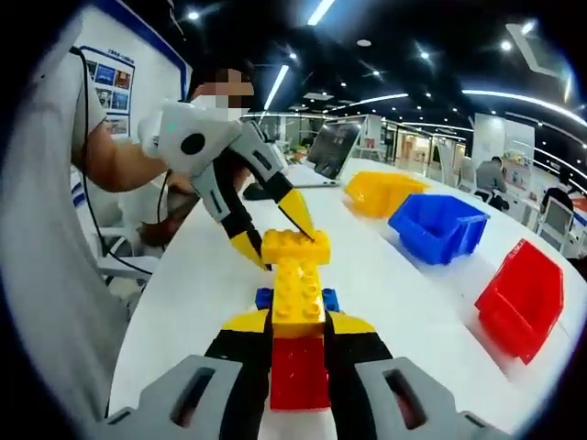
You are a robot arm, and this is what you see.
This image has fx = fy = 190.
Query: What's the camera depth reading for point (x=190, y=116), in meters? A rough figure will do.
Result: 0.12 m
Query: What's the camera depth reading for point (x=230, y=116), in meters? A rough figure will do.
Result: 0.15 m
Query: What's the camera depth reading for point (x=305, y=278), in meters? A rough figure will do.
Result: 0.13 m
Query: What's the camera depth reading for point (x=278, y=324), in meters? A rough figure will do.
Result: 0.09 m
Query: What's the camera depth reading for point (x=293, y=139), in meters? A rough figure will do.
Result: 5.19 m
Query: What's the camera depth reading for point (x=214, y=145), in meters? A rough figure will do.
Result: 0.16 m
